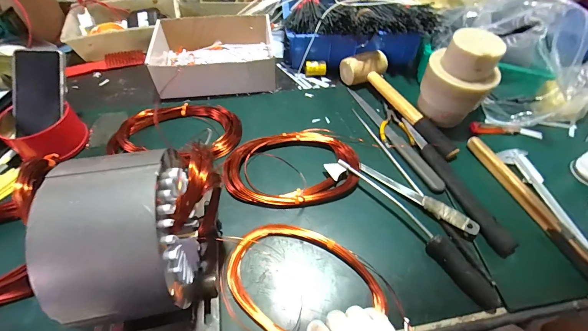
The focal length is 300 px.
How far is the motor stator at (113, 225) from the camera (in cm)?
26.5
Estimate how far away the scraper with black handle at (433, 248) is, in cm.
42.5
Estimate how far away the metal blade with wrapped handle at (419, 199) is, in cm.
45.1
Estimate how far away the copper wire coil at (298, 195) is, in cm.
47.2
